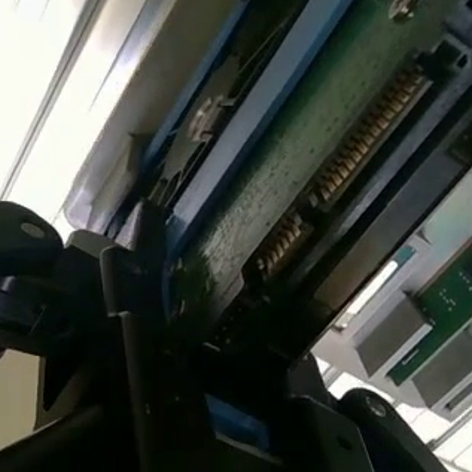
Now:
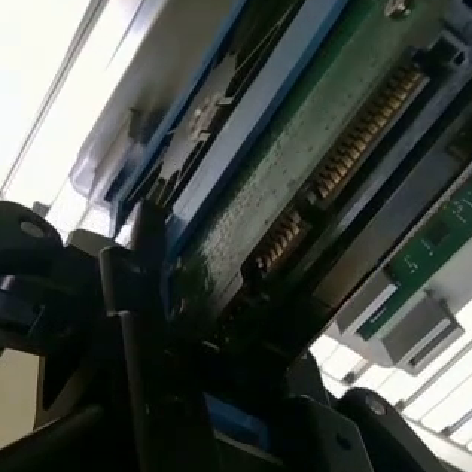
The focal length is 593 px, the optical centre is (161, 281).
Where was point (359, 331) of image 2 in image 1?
[390, 374]
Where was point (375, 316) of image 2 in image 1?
[408, 358]
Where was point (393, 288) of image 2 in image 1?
[428, 327]
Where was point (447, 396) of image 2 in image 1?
out of view
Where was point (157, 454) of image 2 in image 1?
on the gripper
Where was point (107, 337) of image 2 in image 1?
on the gripper
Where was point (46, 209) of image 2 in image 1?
hidden
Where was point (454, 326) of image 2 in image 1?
out of view
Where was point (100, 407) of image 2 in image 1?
on the gripper
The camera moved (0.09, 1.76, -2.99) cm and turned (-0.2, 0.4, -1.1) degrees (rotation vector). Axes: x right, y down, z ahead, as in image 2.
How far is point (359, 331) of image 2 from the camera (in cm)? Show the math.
Match in image 1: (390, 374)
Lens distortion: small
Corrected for the turn = (390, 374) rotated by (0.2, -0.4, 1.1) degrees = (383, 376)
Shift in y = 376 − 331 = 45 px
Pixels from centre = 376 − 281 = 95 px
Depth = (focal length × move down − pixels from centre × move ahead) ÷ shift = (593 × 1.76 − 95 × (-2.99)) ÷ 45 = (1043.68 − (-284.05)) ÷ 45 = 1327.73 ÷ 45 = 29.5 cm
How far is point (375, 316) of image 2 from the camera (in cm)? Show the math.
Match in image 1: (408, 358)
Lens distortion: small
Corrected for the turn = (408, 358) rotated by (0.2, -0.4, 1.1) degrees = (402, 360)
Shift in y = 360 − 316 = 44 px
Pixels from centre = 360 − 281 = 79 px
Depth = (focal length × move down − pixels from centre × move ahead) ÷ shift = (593 × 1.76 − 79 × (-2.99)) ÷ 44 = (1043.68 − (-236.21)) ÷ 44 = 1279.89 ÷ 44 = 29.1 cm
